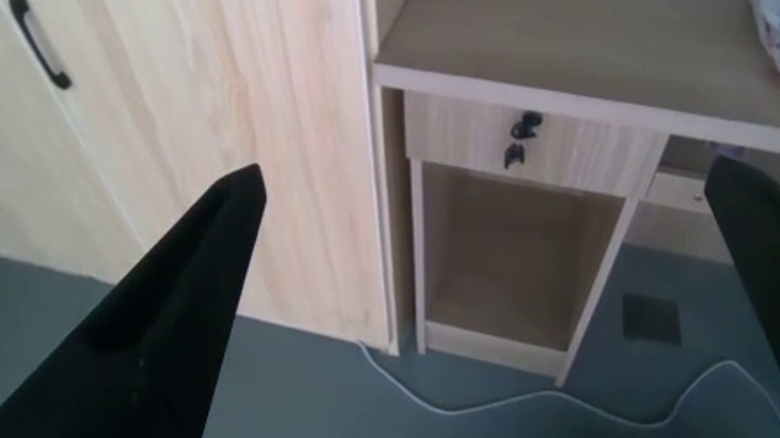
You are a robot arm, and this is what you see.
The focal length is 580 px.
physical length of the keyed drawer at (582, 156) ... 26.4 centimeters.
